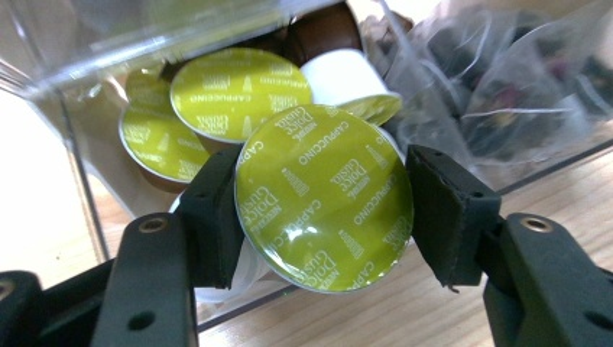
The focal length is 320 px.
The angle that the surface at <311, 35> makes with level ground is 28°.
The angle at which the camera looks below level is 53°.
